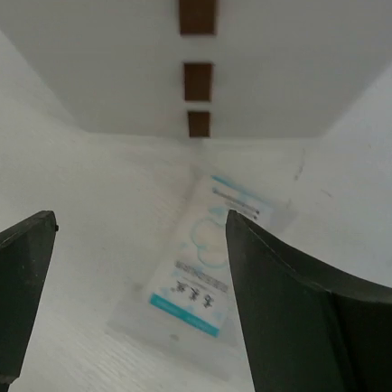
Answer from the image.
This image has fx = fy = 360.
Distance from the fingertips to the sachet seen at <204, 266>: 8 inches.
